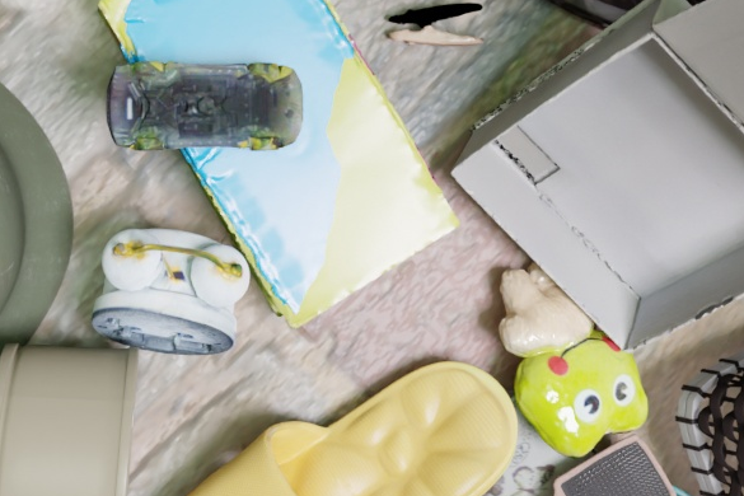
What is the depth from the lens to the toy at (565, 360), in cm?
71.5
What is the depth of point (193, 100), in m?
0.61
